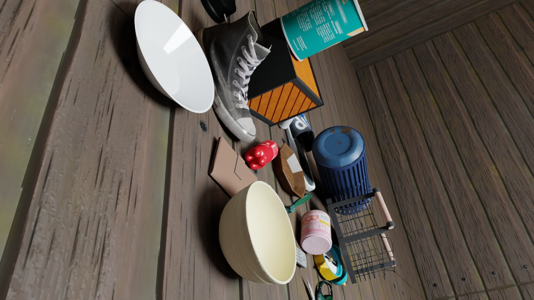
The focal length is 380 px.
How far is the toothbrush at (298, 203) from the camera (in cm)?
89.7
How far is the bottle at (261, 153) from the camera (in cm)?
77.2
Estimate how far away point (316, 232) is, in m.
0.81
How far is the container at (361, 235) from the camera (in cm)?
97.7
